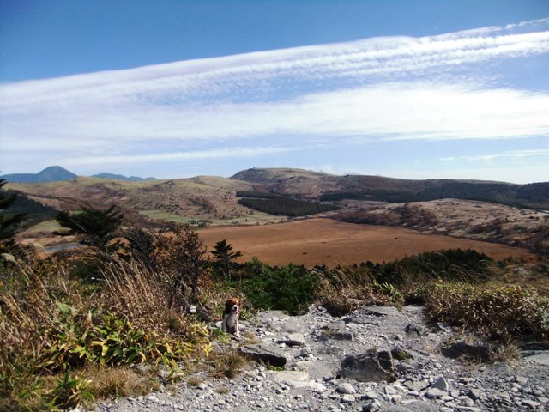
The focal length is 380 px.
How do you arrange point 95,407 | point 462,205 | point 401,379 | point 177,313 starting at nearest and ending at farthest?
point 95,407
point 401,379
point 177,313
point 462,205

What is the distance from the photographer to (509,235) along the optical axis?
45.2m

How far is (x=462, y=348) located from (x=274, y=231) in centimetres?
6405

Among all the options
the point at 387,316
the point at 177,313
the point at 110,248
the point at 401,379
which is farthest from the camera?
the point at 110,248

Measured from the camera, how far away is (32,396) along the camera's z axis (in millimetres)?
3771

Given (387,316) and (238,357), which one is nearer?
(238,357)

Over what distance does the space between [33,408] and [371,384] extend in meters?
3.61

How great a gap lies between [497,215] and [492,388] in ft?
204

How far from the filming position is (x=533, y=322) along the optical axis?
568 cm

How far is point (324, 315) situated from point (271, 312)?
108 cm

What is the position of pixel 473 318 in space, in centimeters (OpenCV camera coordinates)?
(323, 182, 616)

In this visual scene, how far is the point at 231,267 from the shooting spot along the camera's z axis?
15930 mm

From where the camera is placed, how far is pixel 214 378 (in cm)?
459

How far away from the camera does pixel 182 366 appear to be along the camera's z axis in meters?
4.79

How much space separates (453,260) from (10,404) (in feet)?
42.1

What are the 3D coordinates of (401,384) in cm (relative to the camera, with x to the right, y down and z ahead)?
(155, 217, 461)

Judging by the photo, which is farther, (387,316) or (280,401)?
(387,316)

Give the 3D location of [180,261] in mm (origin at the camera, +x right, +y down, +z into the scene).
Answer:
(-1709, 1007, 6883)

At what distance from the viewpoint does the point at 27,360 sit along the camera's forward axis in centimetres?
426

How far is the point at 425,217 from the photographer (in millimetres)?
66875

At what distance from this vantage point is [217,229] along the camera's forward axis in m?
78.1

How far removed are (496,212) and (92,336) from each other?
224 feet

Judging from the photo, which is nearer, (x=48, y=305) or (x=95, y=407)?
(x=95, y=407)
